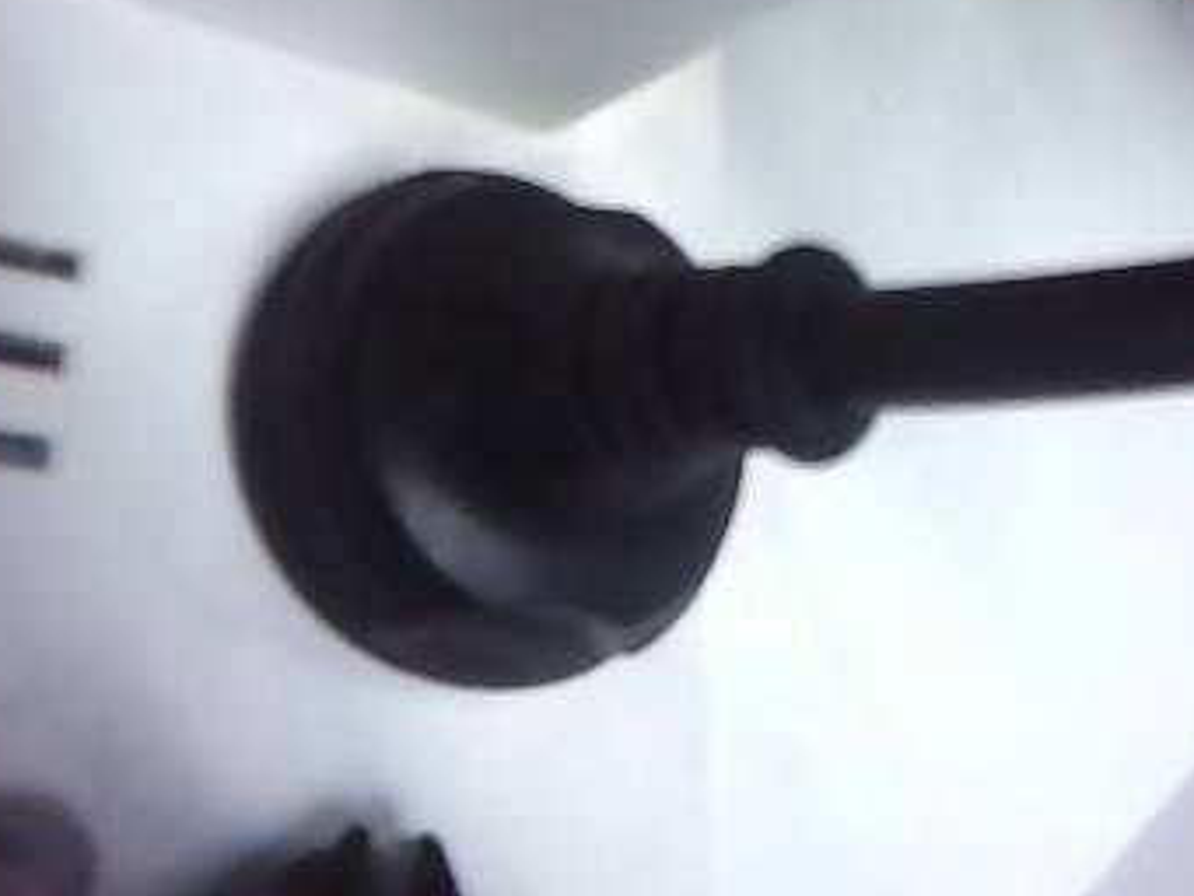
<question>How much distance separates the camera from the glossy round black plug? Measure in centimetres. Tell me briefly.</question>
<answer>Looking through the camera, the glossy round black plug is about 9.9cm away.</answer>
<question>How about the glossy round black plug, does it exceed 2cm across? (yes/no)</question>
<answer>yes</answer>
